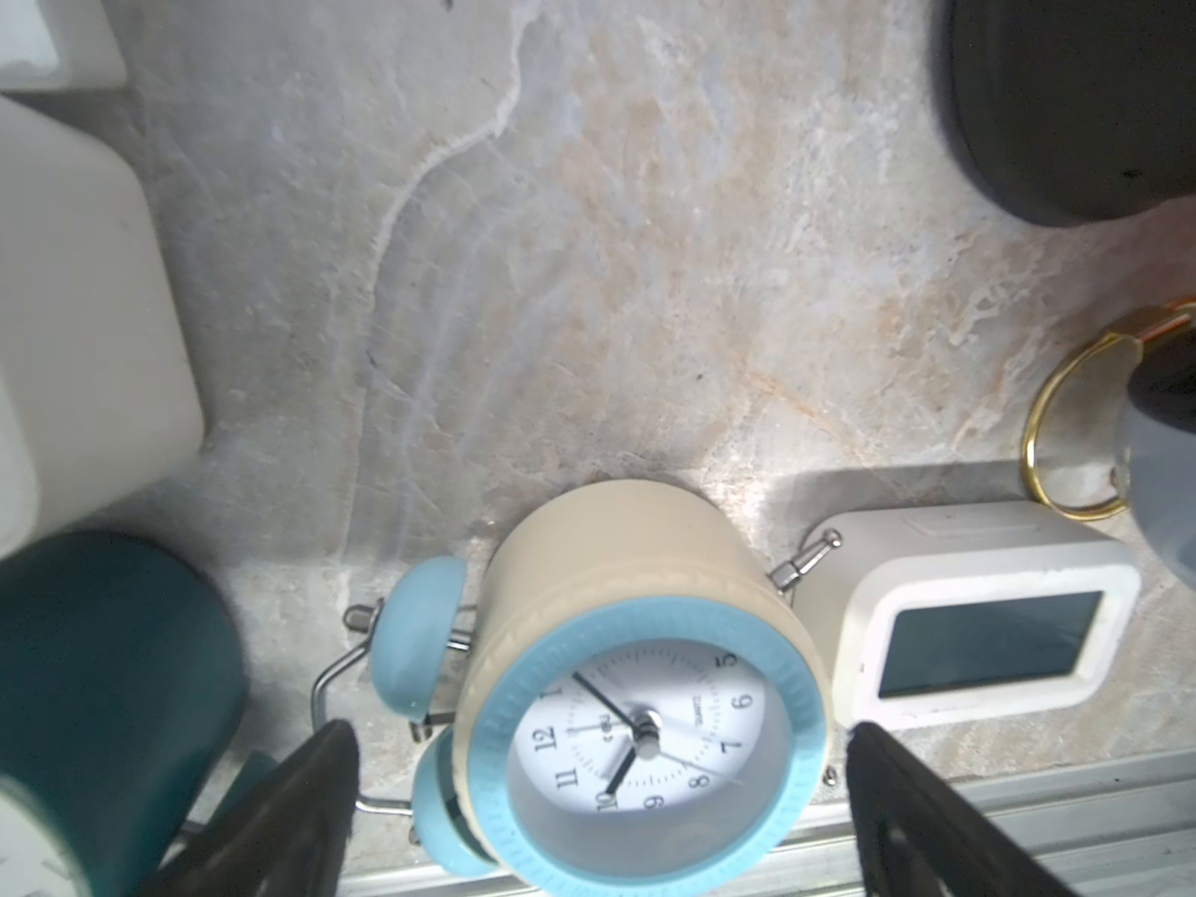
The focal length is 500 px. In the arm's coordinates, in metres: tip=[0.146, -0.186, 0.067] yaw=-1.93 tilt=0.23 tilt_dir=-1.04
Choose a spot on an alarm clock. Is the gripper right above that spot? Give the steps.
Alarm clock: pixel (643, 700)
Where the gripper would land: (604, 692)
Gap right in the picture ≈ 0.009 m
Gap up in the picture ≈ -0.004 m
Picture right, in the arm's axes = (cos(yaw), sin(yaw)) = (cos(-1.93), sin(-1.93)) = (-0.352, -0.936)
Picture up, in the arm's axes = (-sin(yaw), cos(yaw)) = (0.936, -0.352)
Move = gap right × picture right + gap up × picture up = 0.009 × (-0.352, -0.936) + (-0.004) × (0.936, -0.352) = (-0.007, -0.007) m
Goal = tip + move = (0.146, -0.186) + (-0.007, -0.007) = (0.139, -0.193) m
Length of the move = √((-0.007)² + (-0.007)²) = 0.010 m
Lined up (within 0.02 m)? 0.010 < 0.02, so yes
